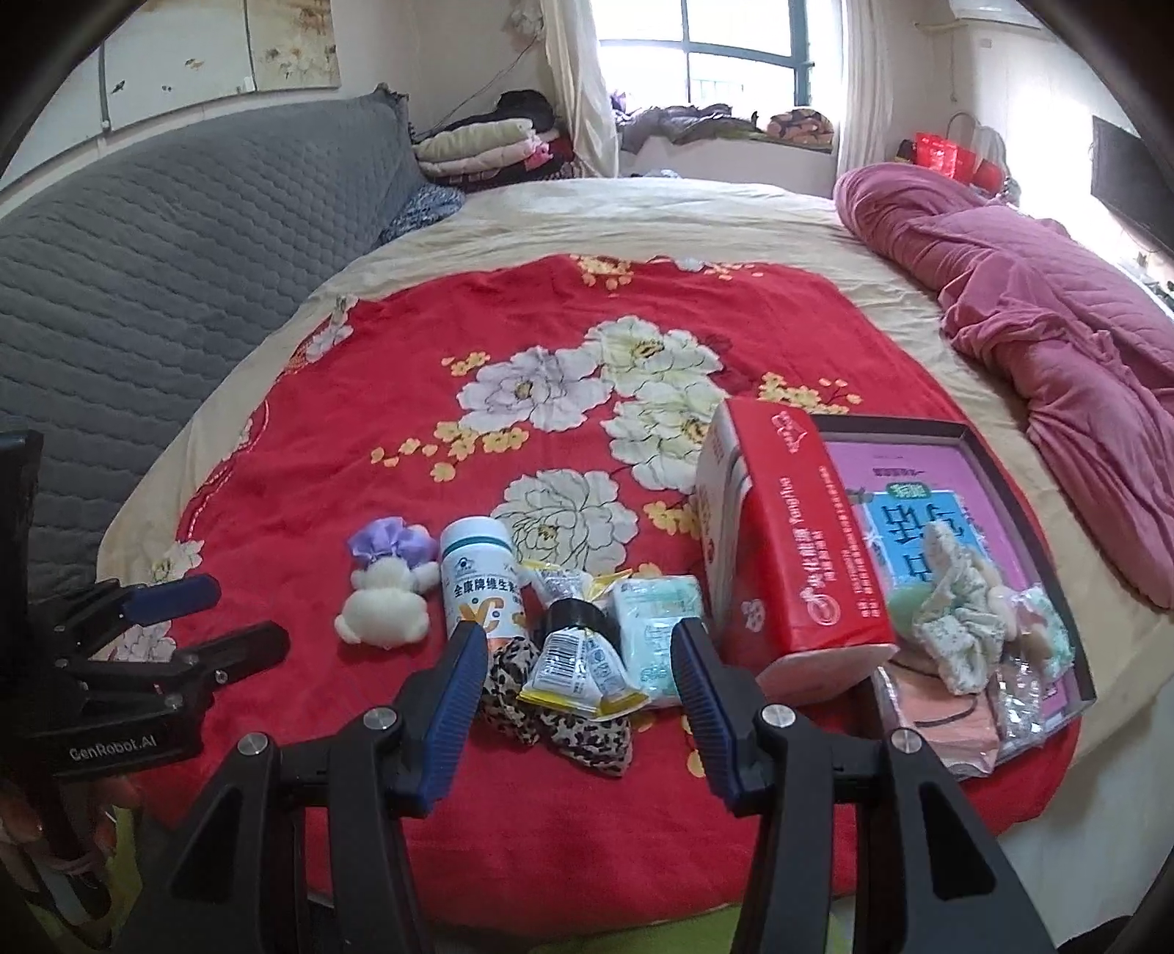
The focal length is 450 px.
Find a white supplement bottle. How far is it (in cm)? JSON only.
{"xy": [481, 583], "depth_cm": 25.8}
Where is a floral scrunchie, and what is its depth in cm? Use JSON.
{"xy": [954, 624], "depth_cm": 18.5}
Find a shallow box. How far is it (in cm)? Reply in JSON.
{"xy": [952, 471], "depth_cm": 32.5}
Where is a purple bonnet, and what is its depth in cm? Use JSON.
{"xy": [390, 539], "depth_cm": 29.3}
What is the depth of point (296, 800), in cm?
6.1
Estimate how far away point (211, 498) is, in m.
0.388
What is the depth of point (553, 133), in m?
1.735
